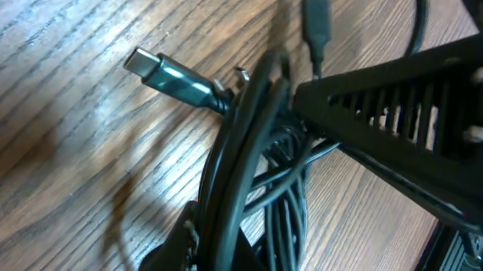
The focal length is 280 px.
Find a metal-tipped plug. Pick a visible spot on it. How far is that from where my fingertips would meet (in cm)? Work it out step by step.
Where the fingertips would meet: pixel (210, 216), depth ~ 9.5 cm
Metal-tipped plug: pixel (164, 73), depth ~ 12.7 cm
Ahead = object depth - fingertip depth = 12.7 - 9.5 = 3.2 cm
Right of the fingertips ~ -2.1 cm
Down from the fingertips ~ -5.5 cm
Straight-line distance = sqrt(ahead**2 + right**2 + down**2) = sqrt(3.2**2 + (-2.1)**2 + (-5.5)**2) = 6.7 cm
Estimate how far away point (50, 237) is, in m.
0.11
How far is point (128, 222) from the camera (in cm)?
13.1
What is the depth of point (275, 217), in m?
0.13
